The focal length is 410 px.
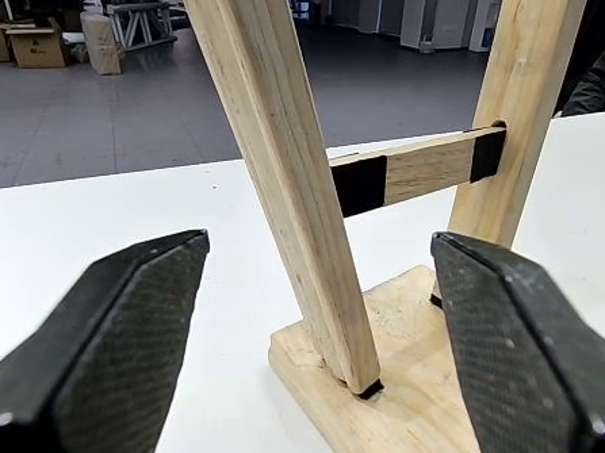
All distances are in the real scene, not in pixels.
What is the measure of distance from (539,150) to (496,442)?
7.63 inches

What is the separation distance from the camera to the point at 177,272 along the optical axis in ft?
0.282

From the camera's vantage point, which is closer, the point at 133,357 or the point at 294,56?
the point at 133,357

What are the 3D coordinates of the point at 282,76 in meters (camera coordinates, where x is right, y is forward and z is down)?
(-0.006, 0.119, -0.043)

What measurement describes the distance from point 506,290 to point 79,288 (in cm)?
6.9

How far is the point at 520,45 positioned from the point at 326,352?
7.24 inches

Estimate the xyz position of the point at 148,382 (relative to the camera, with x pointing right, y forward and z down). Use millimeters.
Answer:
(-26, 73, 27)

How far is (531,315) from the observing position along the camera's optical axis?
59 mm

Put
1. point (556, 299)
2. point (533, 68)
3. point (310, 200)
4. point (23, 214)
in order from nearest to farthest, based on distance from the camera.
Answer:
point (556, 299) → point (310, 200) → point (533, 68) → point (23, 214)

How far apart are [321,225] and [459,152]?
92 millimetres

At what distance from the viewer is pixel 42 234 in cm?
38.7

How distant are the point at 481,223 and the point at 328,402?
12.9 cm

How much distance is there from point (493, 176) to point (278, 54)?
15.8 cm

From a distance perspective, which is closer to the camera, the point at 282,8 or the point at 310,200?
the point at 282,8

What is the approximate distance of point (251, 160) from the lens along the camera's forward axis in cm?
15.3

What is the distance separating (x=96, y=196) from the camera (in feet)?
1.477

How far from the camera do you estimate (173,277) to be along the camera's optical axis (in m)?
0.084

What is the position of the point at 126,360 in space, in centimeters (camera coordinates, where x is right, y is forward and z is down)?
(-2.7, 6.6, 2.1)

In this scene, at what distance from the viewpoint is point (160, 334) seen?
78 mm

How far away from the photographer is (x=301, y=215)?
0.475ft

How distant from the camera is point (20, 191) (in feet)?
1.494

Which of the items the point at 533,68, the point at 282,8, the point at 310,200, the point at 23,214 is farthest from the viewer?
the point at 23,214
